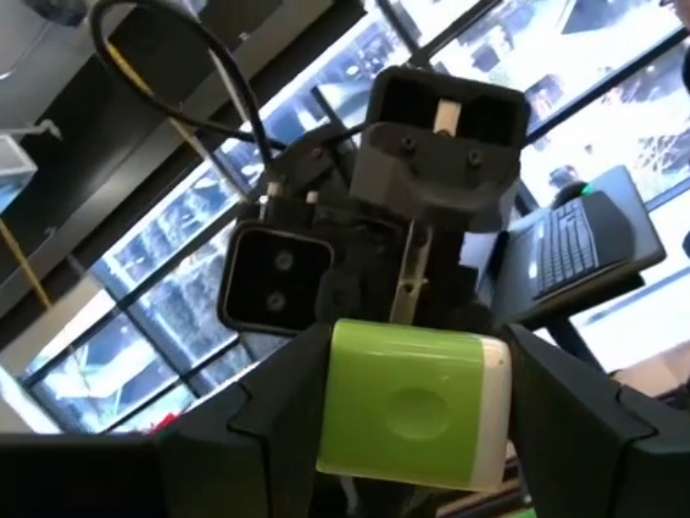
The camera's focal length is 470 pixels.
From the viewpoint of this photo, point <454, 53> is 3.01 m away.
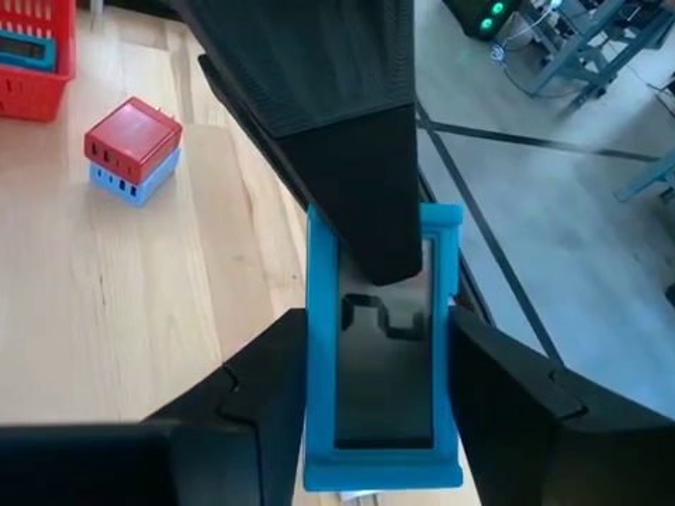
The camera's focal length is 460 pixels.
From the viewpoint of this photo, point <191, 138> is 0.43 m away.
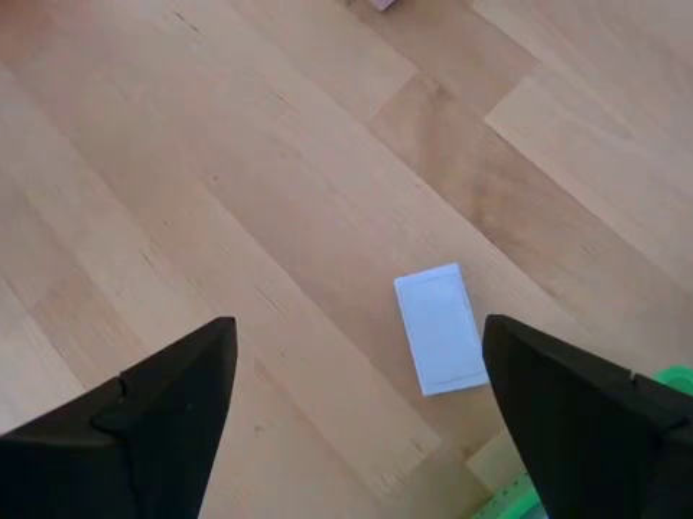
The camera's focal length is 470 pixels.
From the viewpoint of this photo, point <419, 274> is 0.25 m away.
